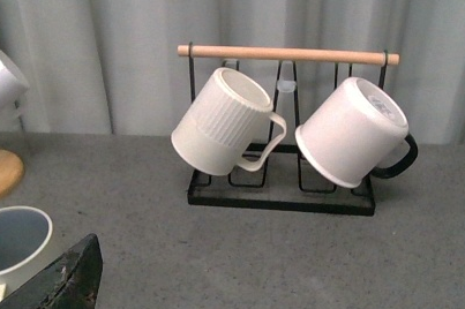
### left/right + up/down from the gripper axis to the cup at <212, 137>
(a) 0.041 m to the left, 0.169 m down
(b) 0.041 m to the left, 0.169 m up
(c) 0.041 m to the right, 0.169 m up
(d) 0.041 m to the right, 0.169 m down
(a)

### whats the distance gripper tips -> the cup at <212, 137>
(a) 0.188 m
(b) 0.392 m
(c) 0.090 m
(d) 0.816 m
(b)

